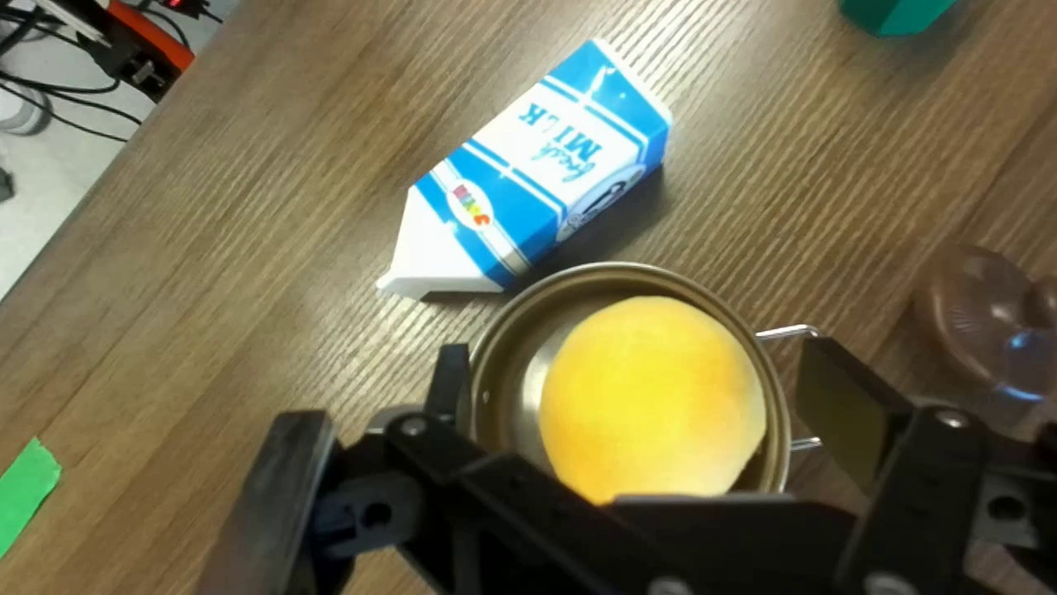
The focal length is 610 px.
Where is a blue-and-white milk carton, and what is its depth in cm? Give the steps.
Pixel: (528, 173)
Endpoints: (393, 293), (644, 86)
Size in the image = sqrt((644 - 393)^2 + (293 - 86)^2) = 325 px
Physical size ≈ 10.3 cm
Depth = focal length * physical size / size in the image = 610 * 10.3 / 325 = 19.3 cm
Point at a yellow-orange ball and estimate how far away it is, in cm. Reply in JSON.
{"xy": [652, 397], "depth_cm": 15.2}
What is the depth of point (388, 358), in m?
0.23
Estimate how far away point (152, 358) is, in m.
0.25
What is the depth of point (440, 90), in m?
0.24
